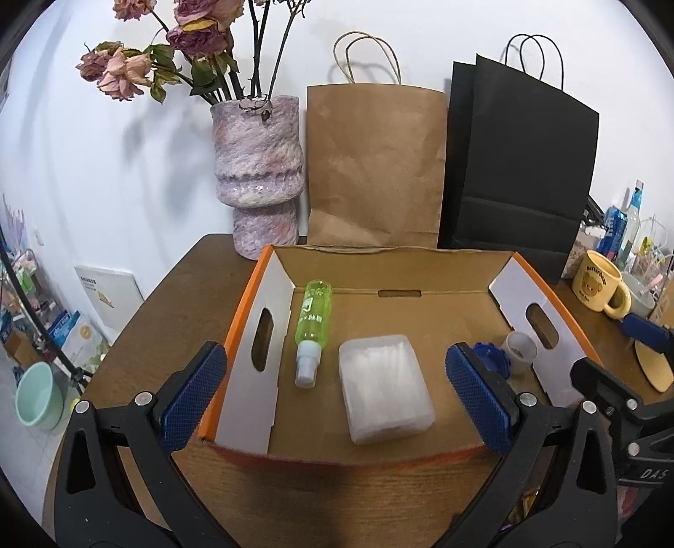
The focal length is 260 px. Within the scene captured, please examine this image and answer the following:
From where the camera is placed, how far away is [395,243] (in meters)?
0.375

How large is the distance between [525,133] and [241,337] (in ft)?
1.315

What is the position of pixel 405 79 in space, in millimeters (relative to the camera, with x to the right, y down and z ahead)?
(108, -287, 312)

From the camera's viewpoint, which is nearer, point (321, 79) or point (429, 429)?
point (429, 429)

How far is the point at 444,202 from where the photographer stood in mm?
352

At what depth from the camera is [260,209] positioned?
0.341 metres

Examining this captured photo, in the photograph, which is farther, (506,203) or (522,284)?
(506,203)

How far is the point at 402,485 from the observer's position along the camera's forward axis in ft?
0.451

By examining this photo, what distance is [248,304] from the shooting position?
20.5 cm

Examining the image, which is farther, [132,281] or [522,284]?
[132,281]

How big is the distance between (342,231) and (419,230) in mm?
116

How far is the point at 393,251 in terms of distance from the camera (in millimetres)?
293

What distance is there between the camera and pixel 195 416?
7.0 cm

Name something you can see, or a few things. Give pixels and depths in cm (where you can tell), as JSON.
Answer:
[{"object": "brown paper bag", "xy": [375, 165], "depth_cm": 33.6}, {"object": "green spray bottle", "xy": [313, 321], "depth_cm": 24.3}, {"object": "clear plastic case", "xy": [385, 381]}, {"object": "black paper bag", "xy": [517, 169], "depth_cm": 26.8}, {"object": "mottled pink vase", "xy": [259, 169], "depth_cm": 29.4}, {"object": "open cardboard box", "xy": [399, 261], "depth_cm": 30.1}]

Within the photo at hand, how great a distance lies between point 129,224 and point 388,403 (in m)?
0.679

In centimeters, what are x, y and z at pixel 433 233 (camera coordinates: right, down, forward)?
(14.8, -5.1, 36.9)

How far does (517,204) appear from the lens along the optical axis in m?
0.293

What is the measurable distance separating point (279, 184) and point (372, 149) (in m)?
0.134
